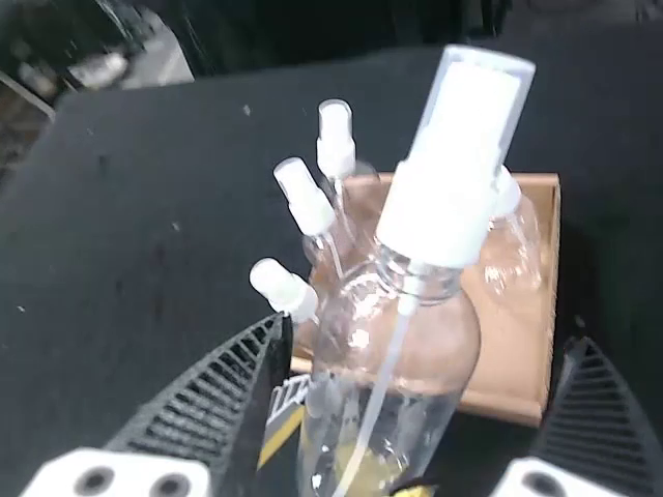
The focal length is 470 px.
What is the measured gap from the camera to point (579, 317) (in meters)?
0.30

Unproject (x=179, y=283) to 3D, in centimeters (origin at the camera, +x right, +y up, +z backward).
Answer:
(-13.9, -3.7, -45.1)

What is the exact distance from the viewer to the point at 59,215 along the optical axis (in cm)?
57.6

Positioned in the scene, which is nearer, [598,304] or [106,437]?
[598,304]

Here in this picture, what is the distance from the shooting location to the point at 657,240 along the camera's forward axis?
300 millimetres

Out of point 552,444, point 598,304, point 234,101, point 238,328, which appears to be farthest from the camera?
point 234,101

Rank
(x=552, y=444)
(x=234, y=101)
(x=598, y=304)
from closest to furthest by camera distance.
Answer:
(x=552, y=444)
(x=598, y=304)
(x=234, y=101)

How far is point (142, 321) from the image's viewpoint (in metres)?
0.45

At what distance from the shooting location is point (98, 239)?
1.729ft

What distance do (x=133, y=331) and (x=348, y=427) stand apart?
0.38 m

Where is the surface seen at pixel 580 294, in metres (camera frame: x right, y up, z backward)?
(0.166, -0.032, -0.306)

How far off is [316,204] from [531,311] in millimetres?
161

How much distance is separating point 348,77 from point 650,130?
0.26 metres

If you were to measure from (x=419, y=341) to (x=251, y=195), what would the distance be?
369mm

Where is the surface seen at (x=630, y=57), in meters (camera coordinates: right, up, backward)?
(0.233, 0.143, -0.358)

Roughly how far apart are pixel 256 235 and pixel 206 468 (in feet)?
1.19

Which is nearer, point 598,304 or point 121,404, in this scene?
point 598,304

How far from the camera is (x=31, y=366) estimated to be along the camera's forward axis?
49.0 cm

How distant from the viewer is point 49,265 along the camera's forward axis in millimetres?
545

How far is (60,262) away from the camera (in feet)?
1.77

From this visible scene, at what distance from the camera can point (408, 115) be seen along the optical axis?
16.64 inches

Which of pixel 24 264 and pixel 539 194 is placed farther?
pixel 24 264

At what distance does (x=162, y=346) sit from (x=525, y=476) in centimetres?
40.3
